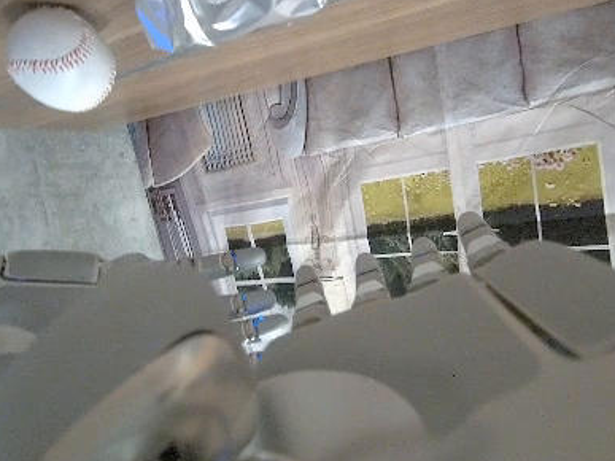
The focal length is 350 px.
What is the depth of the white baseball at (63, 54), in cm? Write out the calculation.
Physical size ≈ 7.0 cm
Opposite edges: (25, 93), (92, 26)
Size in pixels = √((92 − 25)² + (93 − 26)²) = 95 px
Depth = focal length × physical size ÷ size in pixels = 350 × 7.0 ÷ 95 = 25.8 cm
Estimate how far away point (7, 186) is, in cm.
68.6
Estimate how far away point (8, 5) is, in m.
0.267
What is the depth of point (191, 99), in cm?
66.4
